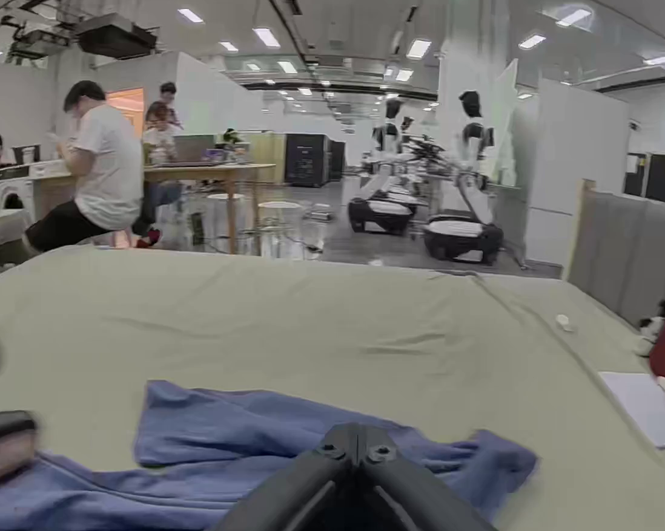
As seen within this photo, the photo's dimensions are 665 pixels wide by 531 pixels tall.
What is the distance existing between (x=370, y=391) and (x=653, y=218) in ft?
2.77

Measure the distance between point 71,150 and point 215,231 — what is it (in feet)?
5.37

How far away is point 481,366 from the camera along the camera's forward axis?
1.816ft

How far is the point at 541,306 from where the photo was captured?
0.81 m

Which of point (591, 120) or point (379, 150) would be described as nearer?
point (591, 120)

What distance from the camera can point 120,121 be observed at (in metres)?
1.46

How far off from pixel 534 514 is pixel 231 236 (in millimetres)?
1933

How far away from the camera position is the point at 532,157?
2692 millimetres

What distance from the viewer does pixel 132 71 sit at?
578.1 centimetres

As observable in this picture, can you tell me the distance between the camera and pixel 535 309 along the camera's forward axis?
79.2cm

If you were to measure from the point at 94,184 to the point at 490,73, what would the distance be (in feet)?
19.36

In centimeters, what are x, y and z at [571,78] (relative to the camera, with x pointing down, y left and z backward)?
(-462.7, -563.5, -617.2)

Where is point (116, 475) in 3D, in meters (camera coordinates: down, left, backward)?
(0.223, 0.241, -0.283)

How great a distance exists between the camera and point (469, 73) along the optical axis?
4.97 m

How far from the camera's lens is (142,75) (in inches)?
228.92

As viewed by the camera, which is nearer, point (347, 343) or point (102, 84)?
point (347, 343)

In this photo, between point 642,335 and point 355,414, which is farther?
point 642,335

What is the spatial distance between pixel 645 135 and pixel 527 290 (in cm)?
764.7

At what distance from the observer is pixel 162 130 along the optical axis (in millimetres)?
2527

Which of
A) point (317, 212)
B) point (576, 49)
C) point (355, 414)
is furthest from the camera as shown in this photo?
point (576, 49)

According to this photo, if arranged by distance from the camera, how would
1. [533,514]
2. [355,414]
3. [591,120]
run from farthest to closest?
[591,120], [355,414], [533,514]

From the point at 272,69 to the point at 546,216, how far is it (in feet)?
24.20

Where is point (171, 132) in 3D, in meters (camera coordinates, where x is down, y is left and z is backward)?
(-1.123, 1.378, -2.610)
